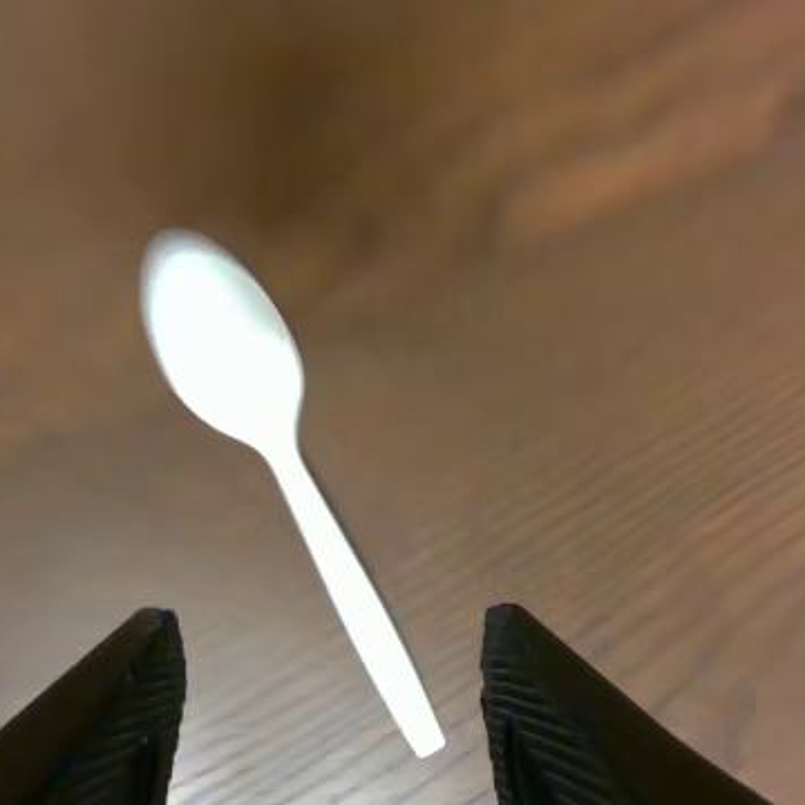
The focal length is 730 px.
Q: Compute the left/right, up/down and forward/back components of the move to the white spoon seen at (220, 334), in the hand frame.
A: 29 mm left / 1 mm up / 126 mm forward
